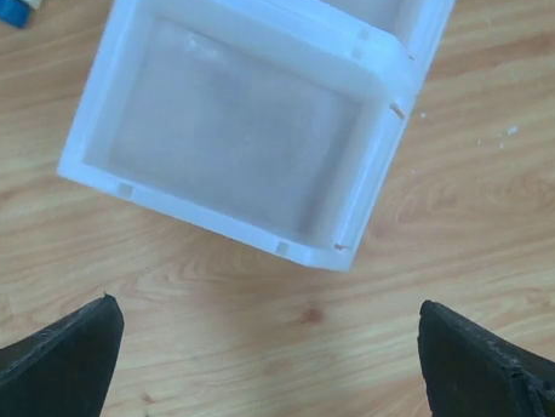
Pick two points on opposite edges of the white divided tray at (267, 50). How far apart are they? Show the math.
Physical size ≈ 18.1 cm
Opposite edges: (113, 9), (408, 117)
Size in the image = √((408 − 113)² + (117 − 9)²) = 314 px
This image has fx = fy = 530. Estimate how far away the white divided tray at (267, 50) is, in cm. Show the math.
Distance = focal length × physical size / size in the image = 530 × 18.1 / 314 = 30.6 cm
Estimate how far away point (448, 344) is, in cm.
12.3
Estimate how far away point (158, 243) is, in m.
0.355
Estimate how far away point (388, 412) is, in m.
0.401
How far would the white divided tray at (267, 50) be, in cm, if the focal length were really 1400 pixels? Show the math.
Distance = focal length × physical size / size in the image = 1400 × 18.1 / 314 = 80.7 cm
